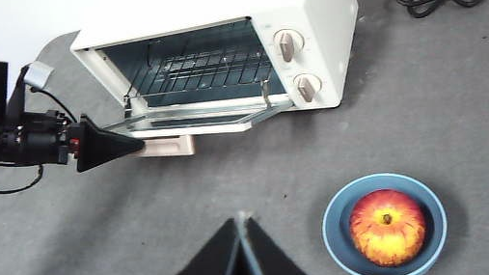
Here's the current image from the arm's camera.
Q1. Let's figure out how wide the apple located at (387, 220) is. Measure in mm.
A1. Probably around 72 millimetres.

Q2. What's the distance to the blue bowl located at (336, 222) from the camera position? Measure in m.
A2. I'd say 0.48 metres.

